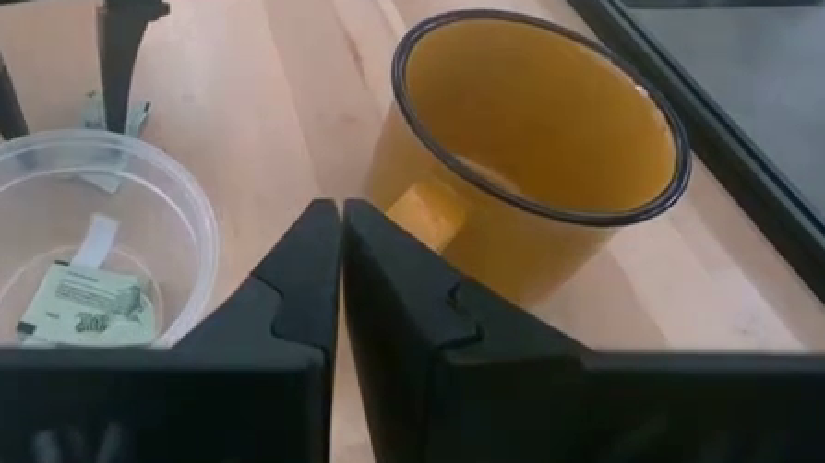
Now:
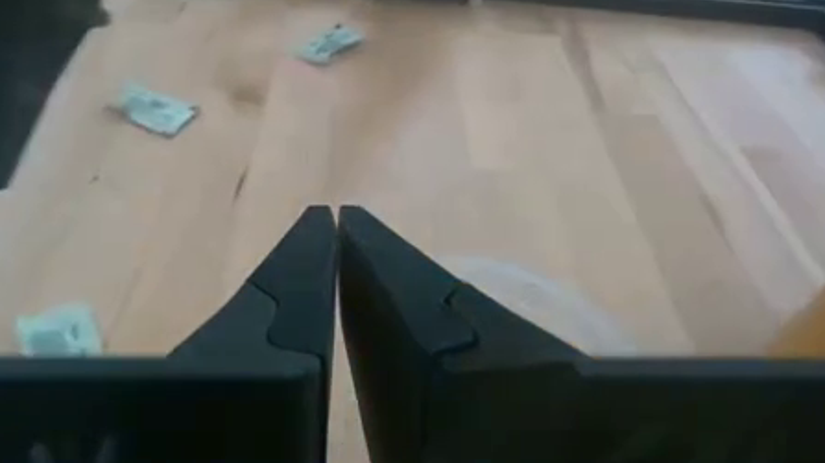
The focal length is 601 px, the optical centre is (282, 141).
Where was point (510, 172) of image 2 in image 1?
[160, 40]
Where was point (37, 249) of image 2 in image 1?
out of view
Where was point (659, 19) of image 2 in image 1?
out of view
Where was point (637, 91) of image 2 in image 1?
out of view
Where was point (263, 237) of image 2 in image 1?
out of view
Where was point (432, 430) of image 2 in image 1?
on the gripper
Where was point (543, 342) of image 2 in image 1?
on the gripper
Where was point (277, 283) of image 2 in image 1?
on the gripper
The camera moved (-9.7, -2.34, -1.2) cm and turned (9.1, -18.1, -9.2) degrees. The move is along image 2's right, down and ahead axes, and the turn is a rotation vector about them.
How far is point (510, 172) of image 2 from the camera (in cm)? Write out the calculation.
Match in image 1: (160, 40)
Lens distortion: small
Corrected for the turn = (160, 40) rotated by (-9.1, 18.1, 9.2) degrees = (361, 135)
Disparity in x = 361 − 510 = -149 px
Pixels from centre = 361 − 282 = 79 px
Depth = (focal length × move right − pixels from centre × move ahead) / disparity = (601 × (-9.7) − 79 × (-1.2)) / (-149) = (-5829.7 − (-94.8)) / (-149) = -5734.9 / (-149) = 38.5 cm
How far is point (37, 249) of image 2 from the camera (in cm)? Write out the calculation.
Match in image 1: out of view, so can't triangulate
Estimated depth ≈ 31.9 cm
